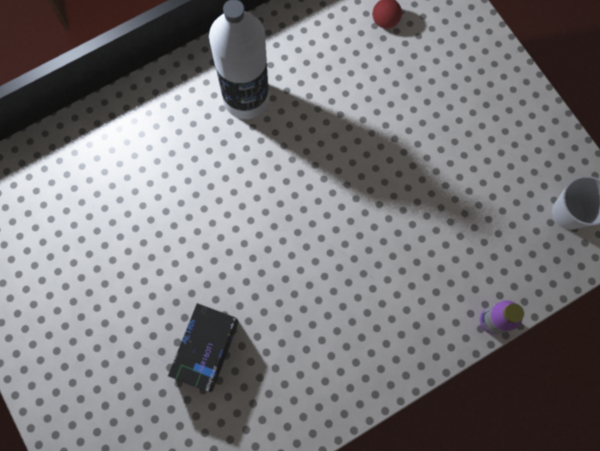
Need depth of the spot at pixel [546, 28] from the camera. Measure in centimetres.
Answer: Roughly 212 centimetres.
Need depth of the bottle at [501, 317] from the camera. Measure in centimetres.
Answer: Roughly 111 centimetres.
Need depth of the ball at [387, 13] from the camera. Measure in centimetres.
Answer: Roughly 129 centimetres.
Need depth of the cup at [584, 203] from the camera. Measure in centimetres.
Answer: Roughly 125 centimetres.
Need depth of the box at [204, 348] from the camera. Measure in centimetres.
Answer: Roughly 112 centimetres.
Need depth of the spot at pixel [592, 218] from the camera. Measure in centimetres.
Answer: Roughly 122 centimetres.
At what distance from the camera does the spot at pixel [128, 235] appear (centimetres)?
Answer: Roughly 123 centimetres from the viewpoint.
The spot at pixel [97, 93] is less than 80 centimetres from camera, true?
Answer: No
